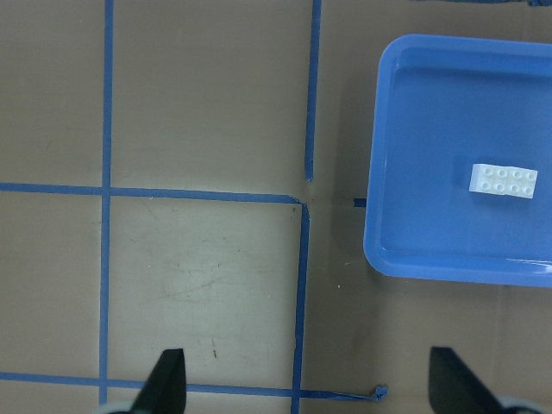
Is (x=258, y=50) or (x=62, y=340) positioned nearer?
(x=258, y=50)

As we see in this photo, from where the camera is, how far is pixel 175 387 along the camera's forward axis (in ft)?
0.428

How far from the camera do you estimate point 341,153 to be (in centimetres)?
47.2

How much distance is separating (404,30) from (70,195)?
439mm

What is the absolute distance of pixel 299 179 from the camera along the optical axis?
1.560ft

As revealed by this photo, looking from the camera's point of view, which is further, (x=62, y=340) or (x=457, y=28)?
(x=62, y=340)

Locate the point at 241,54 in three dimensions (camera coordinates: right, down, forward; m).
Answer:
(-0.042, -0.179, 0.466)

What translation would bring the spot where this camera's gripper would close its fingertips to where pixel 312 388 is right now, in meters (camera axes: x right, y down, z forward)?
(0.030, 0.165, 0.333)

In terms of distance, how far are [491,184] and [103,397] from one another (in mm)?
531

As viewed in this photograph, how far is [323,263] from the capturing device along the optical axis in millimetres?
482

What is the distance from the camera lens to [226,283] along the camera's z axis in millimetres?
486

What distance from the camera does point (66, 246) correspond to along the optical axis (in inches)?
19.17

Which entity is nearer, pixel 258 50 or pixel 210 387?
pixel 258 50

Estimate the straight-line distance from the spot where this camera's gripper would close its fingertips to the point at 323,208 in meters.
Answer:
0.325

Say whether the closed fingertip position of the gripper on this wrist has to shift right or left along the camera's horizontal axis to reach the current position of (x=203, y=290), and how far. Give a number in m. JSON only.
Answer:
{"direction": "left", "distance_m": 0.103}

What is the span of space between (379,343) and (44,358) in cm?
41.6

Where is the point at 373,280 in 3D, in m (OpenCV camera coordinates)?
(0.114, 0.087, 0.482)

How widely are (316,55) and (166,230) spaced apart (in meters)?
0.273

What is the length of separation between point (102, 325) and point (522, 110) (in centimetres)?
56.4

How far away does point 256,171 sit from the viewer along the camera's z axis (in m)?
0.476

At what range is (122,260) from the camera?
19.17 inches

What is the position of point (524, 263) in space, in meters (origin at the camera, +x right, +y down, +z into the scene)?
(0.291, 0.065, 0.471)

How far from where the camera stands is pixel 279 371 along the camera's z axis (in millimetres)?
493

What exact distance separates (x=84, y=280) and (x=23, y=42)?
0.958 feet

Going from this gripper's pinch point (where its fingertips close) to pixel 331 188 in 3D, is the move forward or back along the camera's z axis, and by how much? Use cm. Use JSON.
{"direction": "forward", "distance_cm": 31.5}
